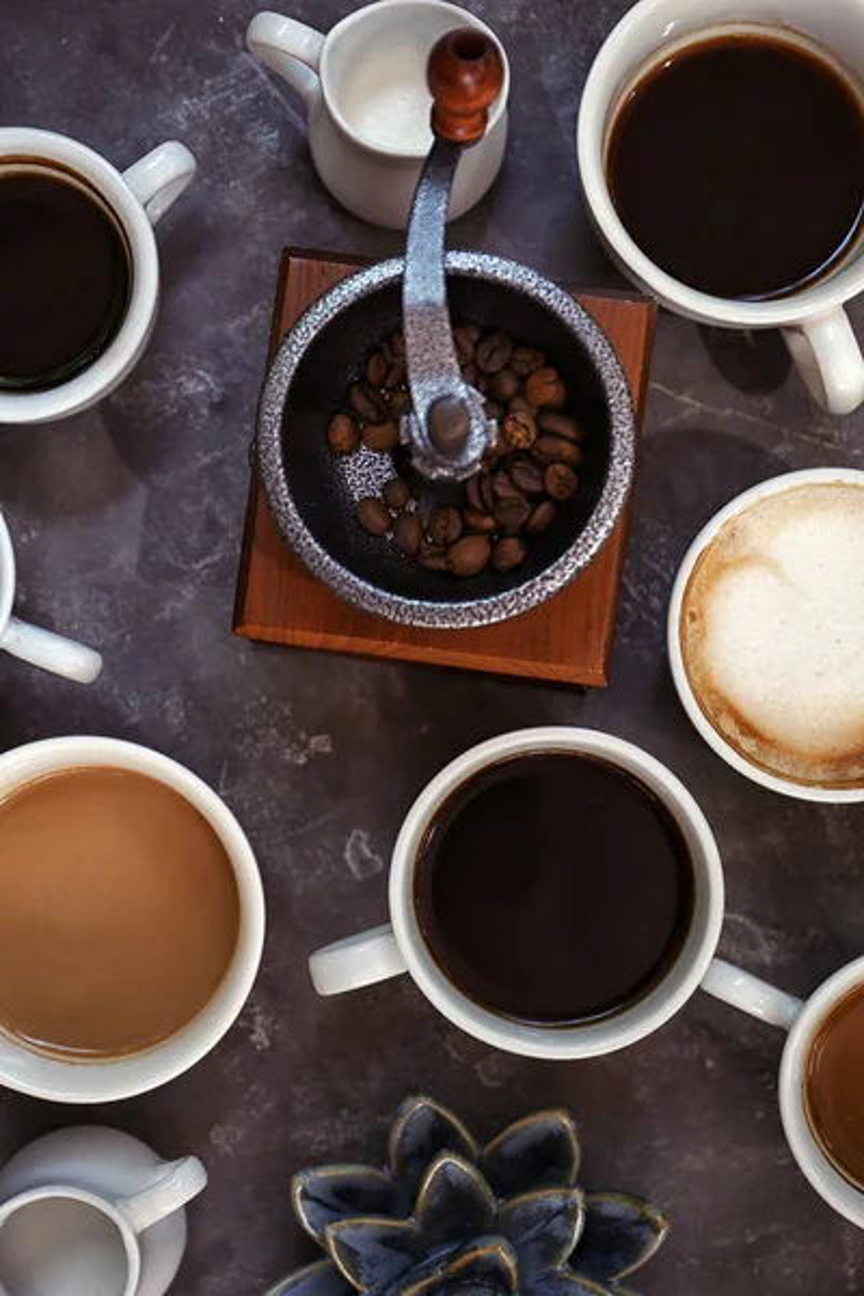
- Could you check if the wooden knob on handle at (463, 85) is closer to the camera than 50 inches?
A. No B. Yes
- B
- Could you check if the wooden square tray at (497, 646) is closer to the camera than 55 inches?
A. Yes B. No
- A
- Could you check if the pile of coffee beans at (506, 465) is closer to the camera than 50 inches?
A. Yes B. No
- A
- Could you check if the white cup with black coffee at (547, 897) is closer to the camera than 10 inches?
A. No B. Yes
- A
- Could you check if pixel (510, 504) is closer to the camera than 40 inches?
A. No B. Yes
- B
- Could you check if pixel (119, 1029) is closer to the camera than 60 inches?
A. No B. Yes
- B
